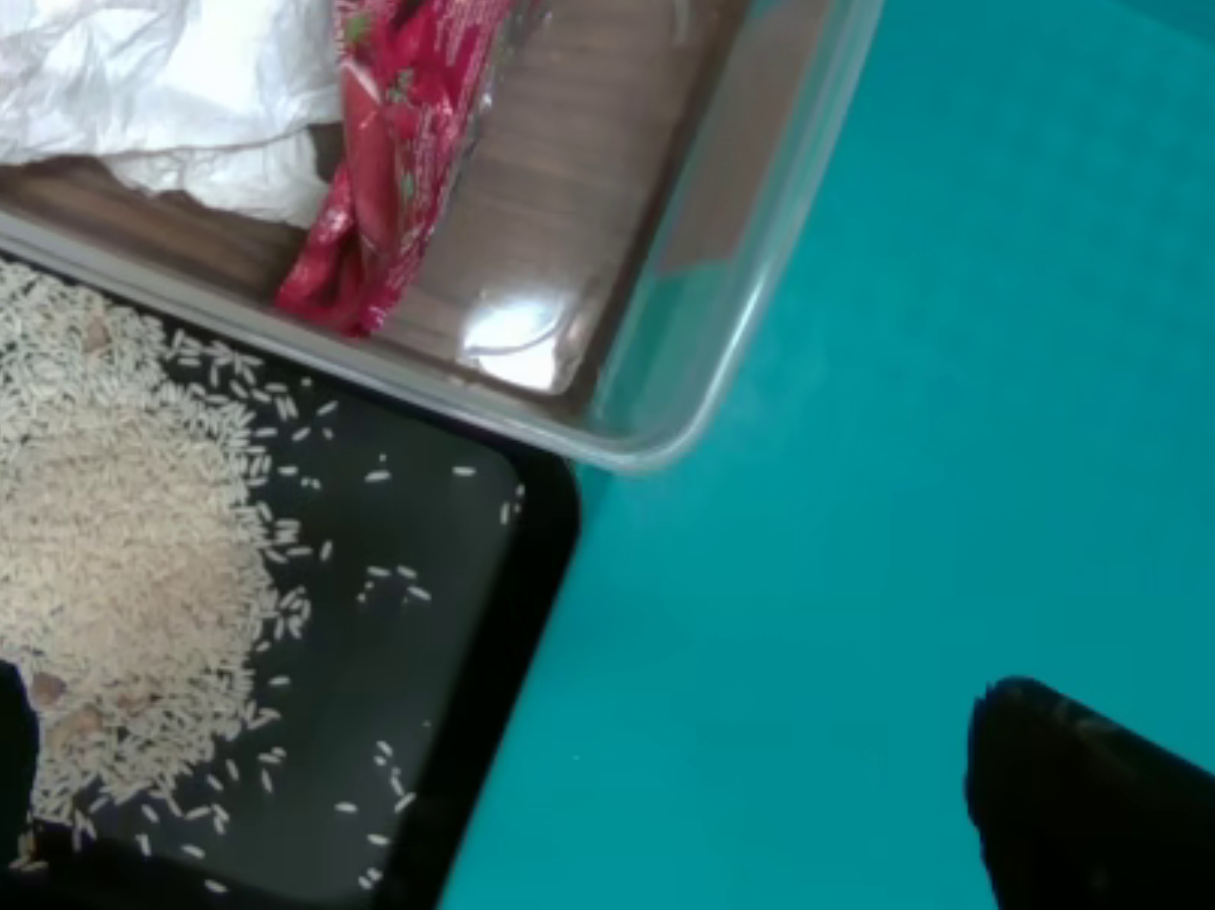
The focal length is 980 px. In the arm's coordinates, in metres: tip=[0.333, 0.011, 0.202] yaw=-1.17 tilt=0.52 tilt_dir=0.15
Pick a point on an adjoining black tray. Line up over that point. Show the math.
Adjoining black tray: at (405, 667)
Spot straight below the gripper: (411, 508)
Error right in the picture ≈ -0.001 m
Error up in the picture ≈ -0.048 m
Picture right, in the arm's axes = (cos(yaw), sin(yaw)) = (cos(-1.17), sin(-1.17)) = (0.390, -0.921)
Picture up, in the arm's axes = (-sin(yaw), cos(yaw)) = (0.921, 0.390)
Move = error right * picture right + error up * picture up = -0.001 * (0.390, -0.921) + (-0.048) * (0.921, 0.390) = (-0.045, -0.018) m
Goal = tip + move = (0.333, 0.011) + (-0.045, -0.018) = (0.288, -0.007) m
Length of the move = sqrt((-0.045)^2 + (-0.018)^2) = 0.048 m
Lined up to begin with (within 0.02 m)? 0.048 >= 0.02, so no
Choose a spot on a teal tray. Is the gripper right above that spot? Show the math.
Teal tray: at (1077, 468)
Spot straight below the gripper: (411, 508)
Error right in the picture ≈ 0.221 m
Error up in the picture ≈ 0.013 m
Picture right, in the arm's axes = (cos(yaw), sin(yaw)) = (cos(-1.17), sin(-1.17)) = (0.390, -0.921)
Picture up, in the arm's axes = (-sin(yaw), cos(yaw)) = (0.921, 0.390)
Move = error right * picture right + error up * picture up = 0.221 * (0.390, -0.921) + 0.013 * (0.921, 0.390) = (0.098, -0.198) m
Goal = tip + move = (0.333, 0.011) + (0.098, -0.198) = (0.431, -0.187) m
Length of the move = sqrt(0.098^2 + (-0.198)^2) = 0.221 m
Lined up (within 0.02 m)? 0.221 >= 0.02, so no
